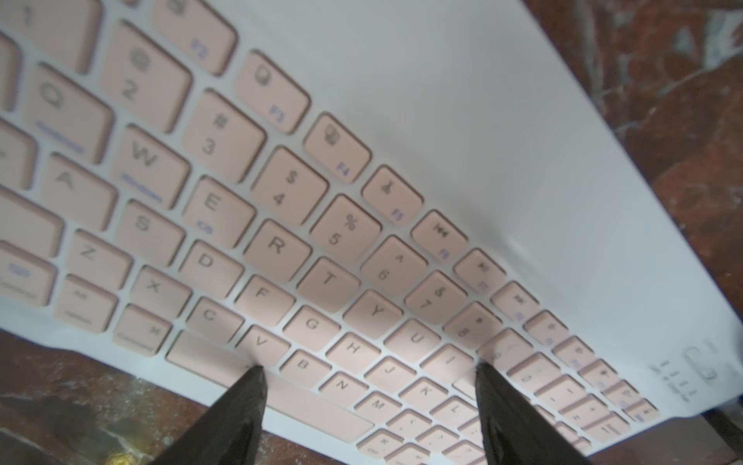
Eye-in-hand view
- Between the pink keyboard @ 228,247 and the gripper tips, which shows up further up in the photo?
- the pink keyboard @ 228,247
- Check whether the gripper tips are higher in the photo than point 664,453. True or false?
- true
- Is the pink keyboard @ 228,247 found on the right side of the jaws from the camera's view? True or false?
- false
